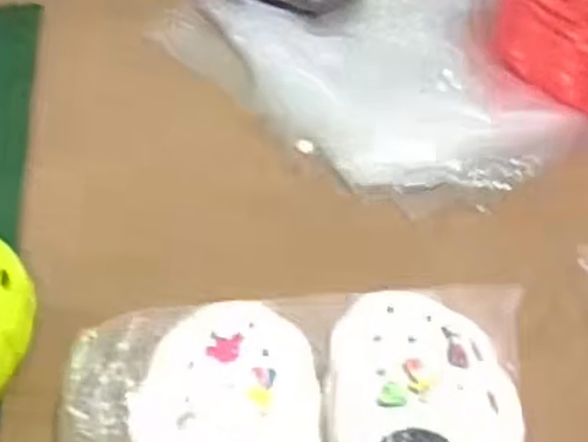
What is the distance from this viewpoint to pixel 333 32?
846mm

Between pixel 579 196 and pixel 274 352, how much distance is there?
0.33 m

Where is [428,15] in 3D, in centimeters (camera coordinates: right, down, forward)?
(13.8, -21.0, 84.8)

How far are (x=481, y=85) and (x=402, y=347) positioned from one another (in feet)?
1.16

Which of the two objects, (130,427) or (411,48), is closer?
(130,427)

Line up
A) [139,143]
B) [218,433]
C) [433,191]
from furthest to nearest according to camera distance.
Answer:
[139,143] > [433,191] > [218,433]

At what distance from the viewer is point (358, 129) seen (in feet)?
2.47

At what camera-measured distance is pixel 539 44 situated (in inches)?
31.51

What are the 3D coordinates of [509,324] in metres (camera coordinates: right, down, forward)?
(0.148, 0.071, 0.575)

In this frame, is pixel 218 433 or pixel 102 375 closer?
pixel 218 433

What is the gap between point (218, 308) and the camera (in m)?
0.55

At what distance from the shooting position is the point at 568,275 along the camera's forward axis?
2.086 ft

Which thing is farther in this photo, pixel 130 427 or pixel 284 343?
pixel 284 343

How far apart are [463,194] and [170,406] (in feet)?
1.09

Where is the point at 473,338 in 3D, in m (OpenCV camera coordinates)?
(0.115, 0.075, 0.536)

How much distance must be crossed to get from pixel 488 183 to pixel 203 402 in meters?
0.35

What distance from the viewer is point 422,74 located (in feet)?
2.56

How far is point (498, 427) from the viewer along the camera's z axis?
1.625 ft

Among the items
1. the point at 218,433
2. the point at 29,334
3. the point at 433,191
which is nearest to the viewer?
the point at 218,433

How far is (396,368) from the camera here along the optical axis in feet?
1.65

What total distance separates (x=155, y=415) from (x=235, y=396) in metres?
0.05

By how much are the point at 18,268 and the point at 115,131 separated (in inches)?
9.28

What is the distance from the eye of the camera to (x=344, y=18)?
2.834ft
